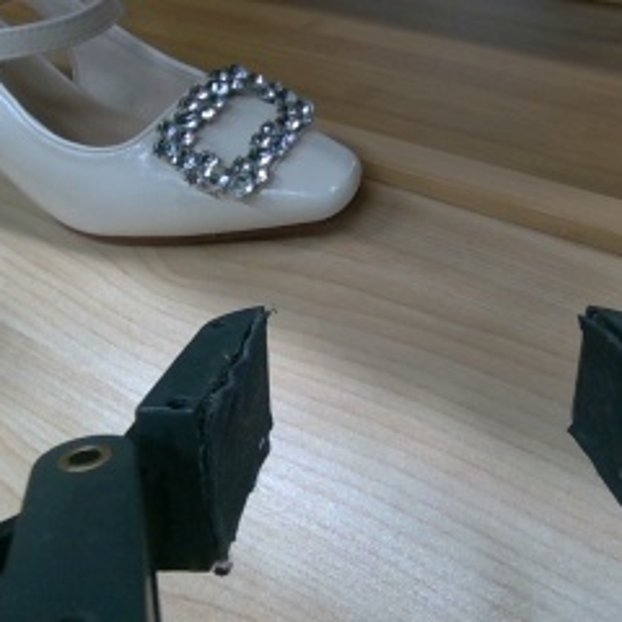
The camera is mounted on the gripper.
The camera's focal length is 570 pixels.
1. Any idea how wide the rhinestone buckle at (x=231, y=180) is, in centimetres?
Roughly 4.0 cm
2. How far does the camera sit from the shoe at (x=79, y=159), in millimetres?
Roughly 190 mm
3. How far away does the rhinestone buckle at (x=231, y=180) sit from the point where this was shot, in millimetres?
Roughly 186 mm
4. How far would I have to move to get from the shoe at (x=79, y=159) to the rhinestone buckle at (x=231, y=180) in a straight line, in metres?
Roughly 0.054 m
